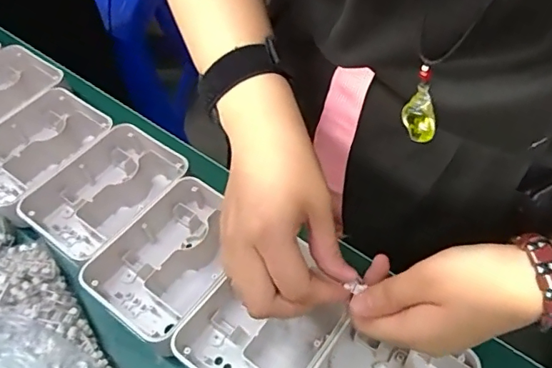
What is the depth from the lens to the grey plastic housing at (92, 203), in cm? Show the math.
Edges: (45, 239), (159, 142)
True size across the line of sight ≈ 13.9 cm
Size in pixels = sqrt((159 - 45)^2 + (239 - 142)^2) = 150 px
Focal length ≈ 500 px
Depth = focal length * true size / size in pixels = 500 * 13.9 / 150 = 46.3 cm
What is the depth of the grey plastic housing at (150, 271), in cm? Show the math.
Edges: (220, 195), (113, 315)
True size across the line of sight ≈ 13.8 cm
Size in pixels = sqrt((220 - 113)^2 + (315 - 195)^2) = 161 px
Depth = focal length * true size / size in pixels = 500 * 13.8 / 161 = 42.9 cm
